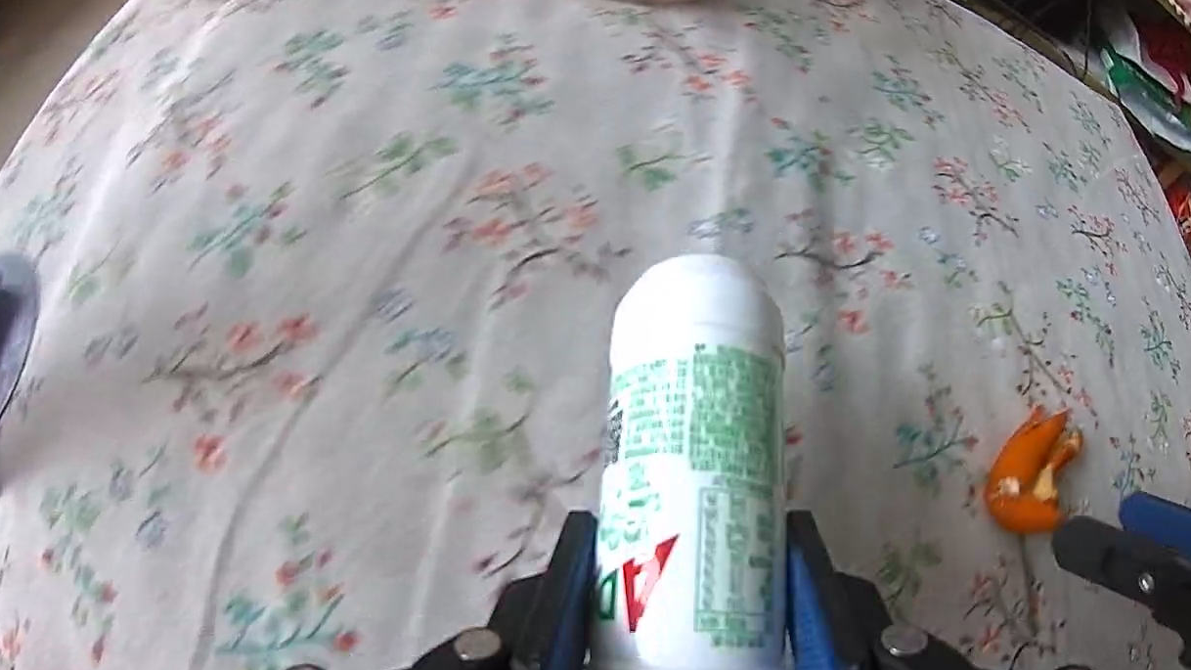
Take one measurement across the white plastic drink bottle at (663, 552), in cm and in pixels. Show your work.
Real size ≈ 3.3 cm
Endpoints: (596, 553), (785, 552)
Size in the image = sqrt((785 - 596)^2 + (553 - 552)^2) = 189 px
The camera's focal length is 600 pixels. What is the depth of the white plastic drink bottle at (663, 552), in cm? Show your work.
Depth = focal length * real size / size in the image = 600 * 3.3 / 189 = 10.5 cm
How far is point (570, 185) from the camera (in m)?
0.192
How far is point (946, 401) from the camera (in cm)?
21.0
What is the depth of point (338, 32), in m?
0.192
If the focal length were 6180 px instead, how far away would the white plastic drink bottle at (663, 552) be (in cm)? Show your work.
Depth = focal length * real size / size in the image = 6180 * 3.3 / 189 = 107.9 cm
